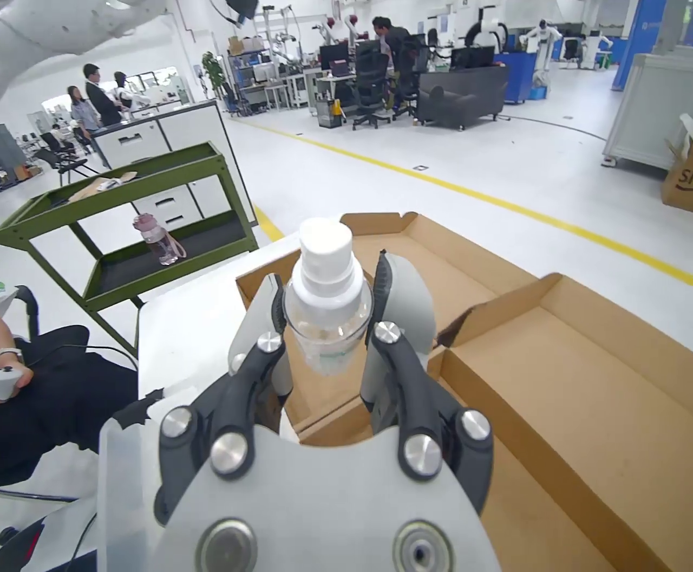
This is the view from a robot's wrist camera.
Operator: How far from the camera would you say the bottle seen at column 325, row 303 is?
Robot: 9.0 centimetres
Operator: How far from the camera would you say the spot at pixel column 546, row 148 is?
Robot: 206.9 centimetres
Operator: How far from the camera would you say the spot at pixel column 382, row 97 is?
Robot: 340.2 centimetres
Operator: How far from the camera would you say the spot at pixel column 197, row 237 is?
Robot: 116.4 centimetres
